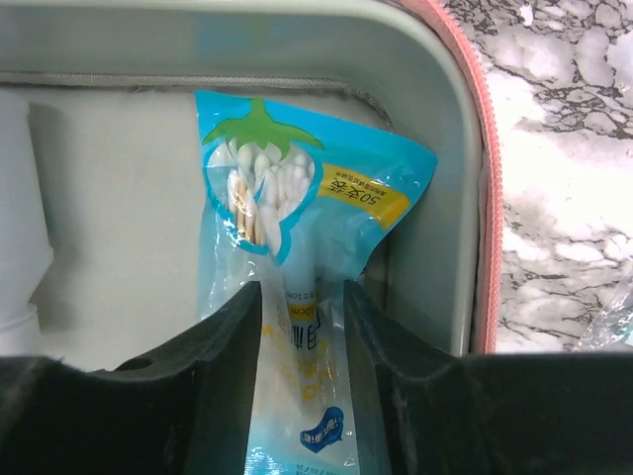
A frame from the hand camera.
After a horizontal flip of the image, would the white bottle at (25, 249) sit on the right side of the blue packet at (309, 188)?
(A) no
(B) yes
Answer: (B) yes
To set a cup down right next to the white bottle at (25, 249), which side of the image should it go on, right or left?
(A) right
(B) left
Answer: (B) left
